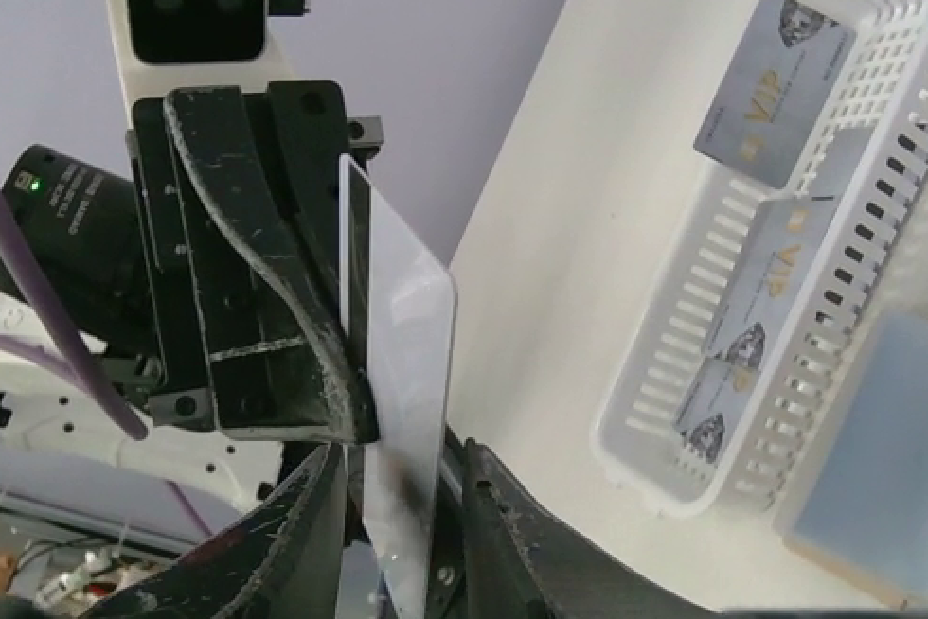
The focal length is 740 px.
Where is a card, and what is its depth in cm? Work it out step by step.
Location: (790, 55)
Edge pixels: (737, 169), (812, 9)
Size in the image = √((812 - 737)² + (169 - 9)²) = 177 px
Actual size ≈ 8.6 cm
Depth = focal length × actual size / size in the image = 740 × 8.6 / 177 = 36.0 cm
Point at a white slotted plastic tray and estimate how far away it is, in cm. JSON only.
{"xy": [896, 93], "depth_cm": 28.9}
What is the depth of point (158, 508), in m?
0.855
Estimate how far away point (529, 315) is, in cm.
61.1
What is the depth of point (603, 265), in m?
0.528
